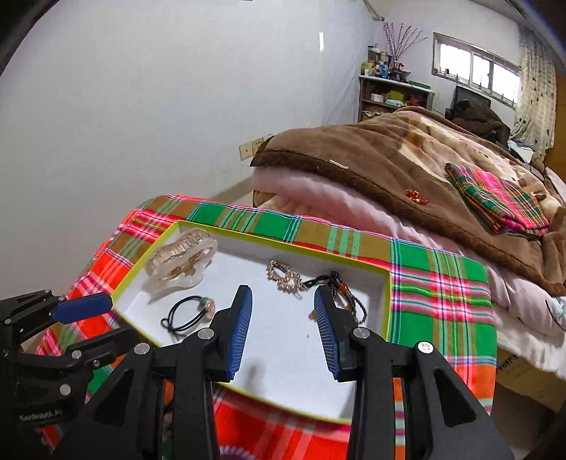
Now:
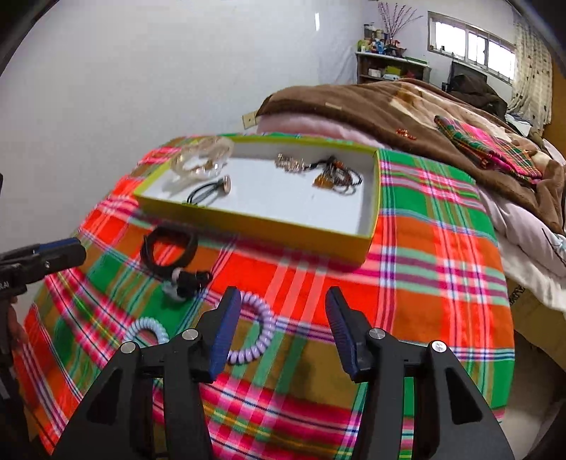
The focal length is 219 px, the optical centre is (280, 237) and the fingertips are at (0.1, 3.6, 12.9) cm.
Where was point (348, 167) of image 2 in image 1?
[353, 295]
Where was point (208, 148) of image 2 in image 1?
[188, 250]
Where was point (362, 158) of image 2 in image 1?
[372, 277]
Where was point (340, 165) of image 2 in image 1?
[343, 288]
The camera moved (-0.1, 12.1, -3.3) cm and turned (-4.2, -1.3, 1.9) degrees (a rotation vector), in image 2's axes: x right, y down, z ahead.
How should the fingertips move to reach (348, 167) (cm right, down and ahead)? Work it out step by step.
Same point in image 1: (353, 295)
Lens distortion: small
With the camera's turn undone = (353, 295) rotated by (4.2, 1.3, -1.9) degrees = (359, 276)
Disparity in y = 276 - 167 = 109 px
Pixels from centre = 276 - 237 = 39 px
Depth = (focal length × move down - pixels from centre × move ahead) / disparity = (219 × 12.1 - 39 × (-3.3)) / 109 = (2649.9 - (-128.7)) / 109 = 2778.6 / 109 = 25.5 cm
Right of the camera ≈ 8.5 cm
Down from the camera ≈ -8.8 cm
From the fingertips = (right, down, depth) - fingertips = (8.5, -8.8, 25.5) - (0.1, 3.6, 12.9) = (8.4, -12.4, 12.6) cm
Would the fingertips close on that exact spot? no
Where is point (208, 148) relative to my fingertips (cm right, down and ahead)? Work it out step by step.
Same point in image 1: (188, 250)
Lens distortion: too large to triangulate
Depth ≈ 25.7 cm
Right of the camera ≈ -9.4 cm
Down from the camera ≈ -11.6 cm
From the fingertips = (right, down, depth) - fingertips = (-9.4, -11.6, 25.7) - (0.1, 3.6, 12.9) = (-9.5, -15.2, 12.8) cm
Would the fingertips close on that exact spot? no
